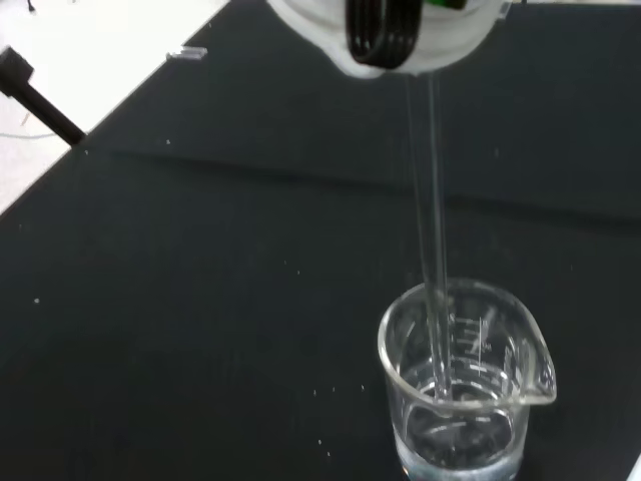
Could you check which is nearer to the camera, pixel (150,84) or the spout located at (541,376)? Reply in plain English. Comparing pixel (150,84) with the spout located at (541,376), the nearer to the camera is the spout located at (541,376).
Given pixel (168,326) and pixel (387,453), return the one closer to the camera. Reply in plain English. Depth-wise, of pixel (168,326) and pixel (387,453), the nearer is pixel (387,453).
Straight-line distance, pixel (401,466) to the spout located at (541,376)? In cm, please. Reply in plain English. A straight line from pixel (401,466) to the spout located at (541,376) would be 10.3 cm long.
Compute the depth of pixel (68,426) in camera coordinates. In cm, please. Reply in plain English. The range from the camera to pixel (68,426) is 36.9 cm.
